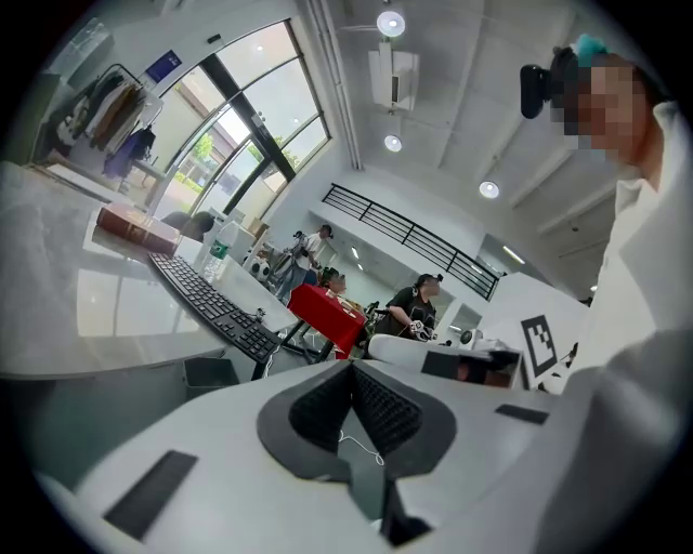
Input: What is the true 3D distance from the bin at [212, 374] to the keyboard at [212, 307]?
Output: 65.4cm
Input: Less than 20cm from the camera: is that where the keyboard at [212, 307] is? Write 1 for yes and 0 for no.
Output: 0
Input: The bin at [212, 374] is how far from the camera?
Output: 62.7cm
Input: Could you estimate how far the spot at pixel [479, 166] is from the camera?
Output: 312.3cm
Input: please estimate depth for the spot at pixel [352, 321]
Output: 141.9cm
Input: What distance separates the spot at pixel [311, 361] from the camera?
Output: 160.2cm
